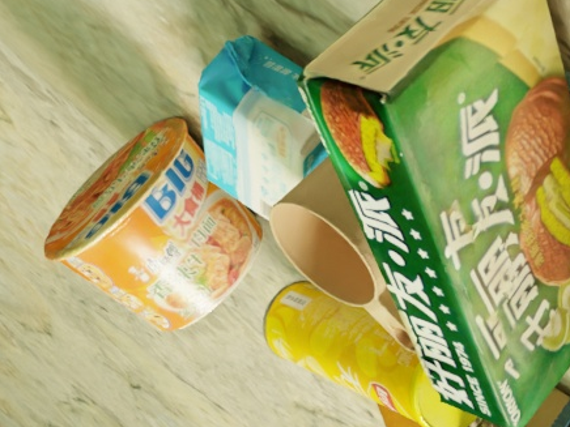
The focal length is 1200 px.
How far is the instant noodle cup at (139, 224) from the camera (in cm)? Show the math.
Edges: (185, 120), (58, 262)
Actual size ≈ 15.2 cm
Size in pixels = √((185 − 58)² + (262 − 120)²) = 191 px
Distance = focal length × actual size ÷ size in pixels = 1200 × 15.2 ÷ 191 = 95.5 cm
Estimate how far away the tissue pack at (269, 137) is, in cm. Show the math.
Edges: (261, 41), (262, 217)
Actual size ≈ 11.9 cm
Size in pixels = √((262 − 261)² + (217 − 41)²) = 176 px
Distance = focal length × actual size ÷ size in pixels = 1200 × 11.9 ÷ 176 = 81.1 cm
